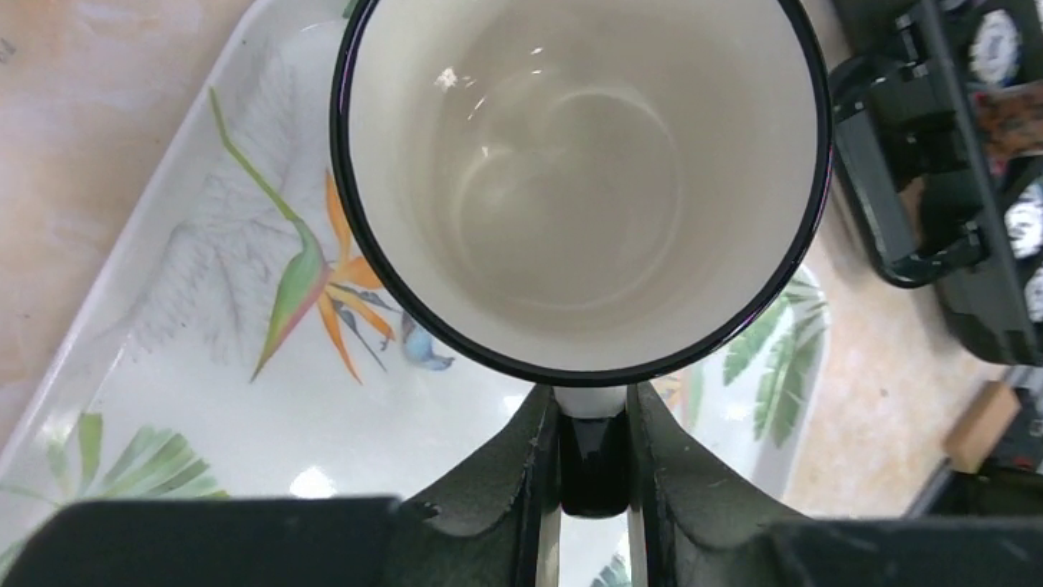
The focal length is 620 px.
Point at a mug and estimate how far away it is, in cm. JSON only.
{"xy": [583, 111], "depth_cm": 14.0}
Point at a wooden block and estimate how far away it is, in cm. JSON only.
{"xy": [984, 421], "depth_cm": 44.8}
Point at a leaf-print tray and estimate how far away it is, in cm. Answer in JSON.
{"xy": [248, 381], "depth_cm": 21.0}
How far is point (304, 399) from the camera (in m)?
0.22
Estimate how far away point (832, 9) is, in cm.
36.5
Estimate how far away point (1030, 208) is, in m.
0.39
